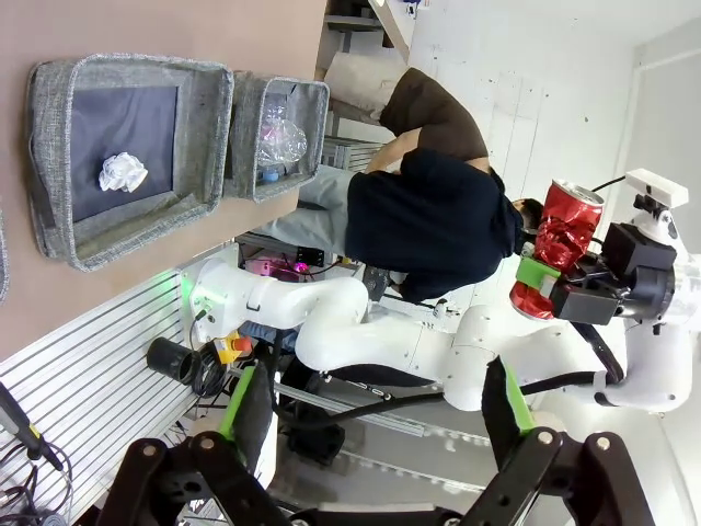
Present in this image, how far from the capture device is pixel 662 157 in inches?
85.84

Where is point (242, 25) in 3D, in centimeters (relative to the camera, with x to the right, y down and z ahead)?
(-19.7, -42.4, 58.4)

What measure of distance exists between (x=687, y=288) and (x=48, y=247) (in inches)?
26.46

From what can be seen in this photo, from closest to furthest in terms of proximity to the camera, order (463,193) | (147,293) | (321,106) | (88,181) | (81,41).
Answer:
(81,41) → (88,181) → (147,293) → (321,106) → (463,193)

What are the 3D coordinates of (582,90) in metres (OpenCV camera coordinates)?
(1.962, -1.544, 2.805)

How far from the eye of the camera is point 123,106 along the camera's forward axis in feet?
1.335

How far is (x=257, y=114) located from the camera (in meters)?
0.590

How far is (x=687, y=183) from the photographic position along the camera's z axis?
182.9 cm

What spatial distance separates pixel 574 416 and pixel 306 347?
3008 millimetres

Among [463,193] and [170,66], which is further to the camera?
[463,193]

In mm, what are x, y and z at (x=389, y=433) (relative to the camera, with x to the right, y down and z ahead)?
(320, 1554, 3533)

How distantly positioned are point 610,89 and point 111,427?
12.842 ft

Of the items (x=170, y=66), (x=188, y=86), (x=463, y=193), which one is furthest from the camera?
(x=463, y=193)

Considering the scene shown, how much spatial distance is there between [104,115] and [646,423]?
8.786ft

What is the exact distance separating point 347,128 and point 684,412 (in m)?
3.243

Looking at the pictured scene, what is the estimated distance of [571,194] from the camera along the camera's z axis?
29.0cm

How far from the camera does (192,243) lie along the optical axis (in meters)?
0.643

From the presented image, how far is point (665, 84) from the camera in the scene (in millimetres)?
2113

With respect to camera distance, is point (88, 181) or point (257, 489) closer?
point (257, 489)

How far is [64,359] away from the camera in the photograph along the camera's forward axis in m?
0.549

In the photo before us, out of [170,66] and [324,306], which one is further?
[324,306]

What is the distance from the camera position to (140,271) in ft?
1.752

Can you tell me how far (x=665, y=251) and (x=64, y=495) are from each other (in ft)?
3.333
